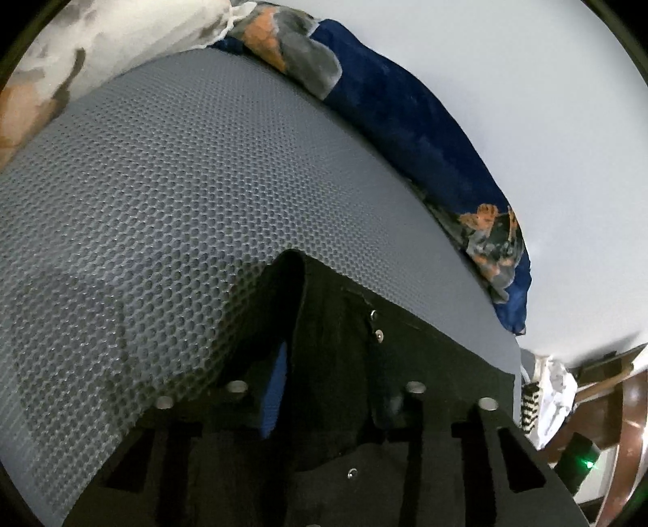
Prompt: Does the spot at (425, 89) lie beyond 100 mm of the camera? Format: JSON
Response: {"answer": true}

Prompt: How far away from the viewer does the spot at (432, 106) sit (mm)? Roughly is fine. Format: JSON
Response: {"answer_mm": 232}

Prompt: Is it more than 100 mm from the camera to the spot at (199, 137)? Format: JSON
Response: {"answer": true}

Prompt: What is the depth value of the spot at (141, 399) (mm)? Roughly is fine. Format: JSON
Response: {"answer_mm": 82}

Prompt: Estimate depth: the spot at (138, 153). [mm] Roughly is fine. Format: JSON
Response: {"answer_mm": 108}

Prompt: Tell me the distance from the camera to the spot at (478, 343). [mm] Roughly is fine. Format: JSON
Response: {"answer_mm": 364}

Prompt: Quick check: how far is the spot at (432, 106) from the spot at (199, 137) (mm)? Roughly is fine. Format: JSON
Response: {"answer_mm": 261}

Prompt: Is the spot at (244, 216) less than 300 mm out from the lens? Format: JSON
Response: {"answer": true}

